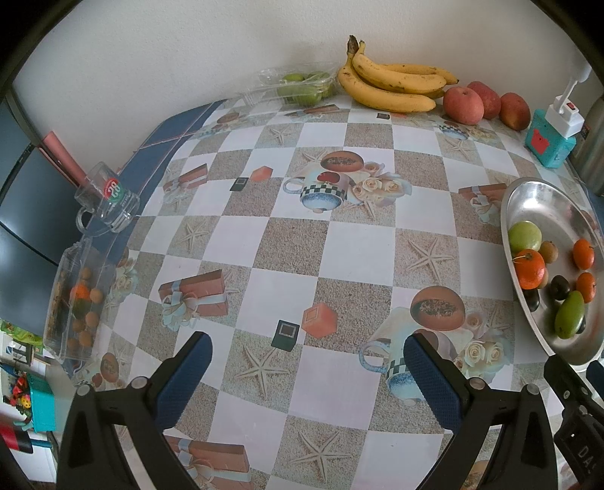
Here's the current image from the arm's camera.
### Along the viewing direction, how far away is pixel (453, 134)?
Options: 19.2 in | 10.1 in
10.1 in

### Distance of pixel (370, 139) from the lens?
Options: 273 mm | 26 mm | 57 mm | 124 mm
273 mm

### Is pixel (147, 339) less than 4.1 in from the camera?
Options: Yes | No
No

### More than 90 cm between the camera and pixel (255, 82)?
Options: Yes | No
No

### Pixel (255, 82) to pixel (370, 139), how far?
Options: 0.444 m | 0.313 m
0.313 m

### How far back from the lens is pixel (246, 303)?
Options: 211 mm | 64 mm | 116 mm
211 mm

